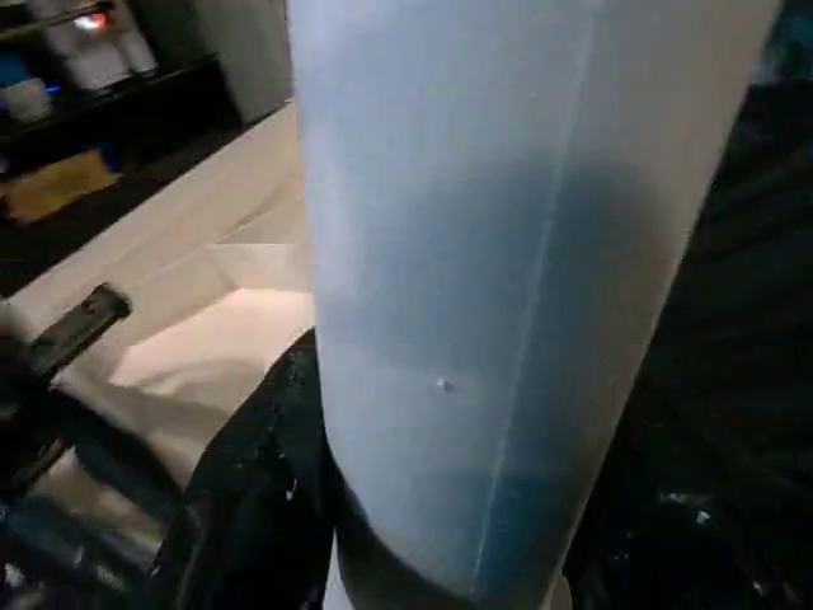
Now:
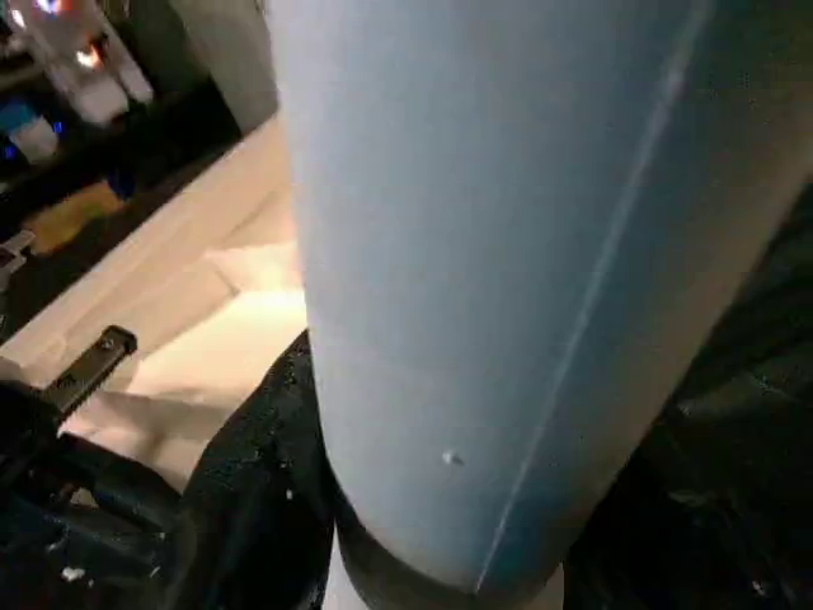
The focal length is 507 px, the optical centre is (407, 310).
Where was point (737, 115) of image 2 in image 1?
out of view
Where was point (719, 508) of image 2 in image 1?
on the gripper
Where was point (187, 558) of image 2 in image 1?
on the gripper
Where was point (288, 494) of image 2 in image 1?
on the gripper
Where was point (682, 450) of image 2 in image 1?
on the gripper
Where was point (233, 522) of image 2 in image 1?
on the gripper
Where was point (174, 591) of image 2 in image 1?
on the gripper
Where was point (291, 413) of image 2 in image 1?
on the gripper
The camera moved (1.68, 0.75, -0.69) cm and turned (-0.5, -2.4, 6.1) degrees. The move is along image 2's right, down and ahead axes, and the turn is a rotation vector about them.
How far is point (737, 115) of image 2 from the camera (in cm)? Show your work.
In image 1: out of view, so can't triangulate
Depth by eye ≈ 3.7 cm
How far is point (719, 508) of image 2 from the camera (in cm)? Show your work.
In image 1: it moves with the camera, so can't triangulate
Depth by eye ≈ 6.4 cm
